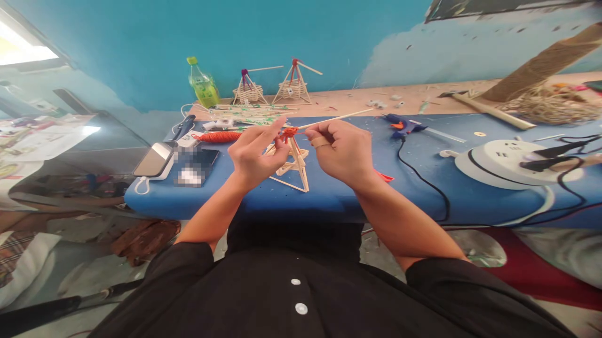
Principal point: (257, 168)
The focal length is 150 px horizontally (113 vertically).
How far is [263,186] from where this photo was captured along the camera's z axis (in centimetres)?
35.7

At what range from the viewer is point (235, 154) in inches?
8.49

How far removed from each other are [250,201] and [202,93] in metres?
0.552

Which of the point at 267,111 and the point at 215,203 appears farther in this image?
the point at 267,111

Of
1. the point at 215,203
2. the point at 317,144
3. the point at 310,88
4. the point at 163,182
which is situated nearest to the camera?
the point at 317,144

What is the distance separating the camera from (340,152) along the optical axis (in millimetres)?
206

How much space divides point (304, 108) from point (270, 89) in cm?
23.1

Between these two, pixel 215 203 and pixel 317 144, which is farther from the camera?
pixel 215 203

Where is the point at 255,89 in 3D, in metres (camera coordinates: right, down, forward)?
(-0.006, -0.387, 0.559)

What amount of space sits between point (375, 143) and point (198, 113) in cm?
63.2

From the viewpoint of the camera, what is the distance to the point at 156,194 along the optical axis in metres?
0.397

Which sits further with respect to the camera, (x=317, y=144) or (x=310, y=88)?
(x=310, y=88)

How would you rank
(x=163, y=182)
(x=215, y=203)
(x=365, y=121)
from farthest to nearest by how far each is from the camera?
(x=365, y=121)
(x=163, y=182)
(x=215, y=203)

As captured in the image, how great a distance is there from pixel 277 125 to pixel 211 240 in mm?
328

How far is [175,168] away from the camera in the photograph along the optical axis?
43.6cm

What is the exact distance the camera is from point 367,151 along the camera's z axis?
0.673 feet

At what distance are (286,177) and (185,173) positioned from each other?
28.5cm

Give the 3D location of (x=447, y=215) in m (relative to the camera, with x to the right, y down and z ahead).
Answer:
(0.398, 0.132, 0.320)

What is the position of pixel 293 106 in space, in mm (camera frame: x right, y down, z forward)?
(138, -318, 579)

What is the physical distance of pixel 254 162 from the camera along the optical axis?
219 mm

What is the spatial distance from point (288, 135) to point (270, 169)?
0.080 meters

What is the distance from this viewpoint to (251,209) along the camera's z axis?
36.3 cm

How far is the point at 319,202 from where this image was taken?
33.6 cm
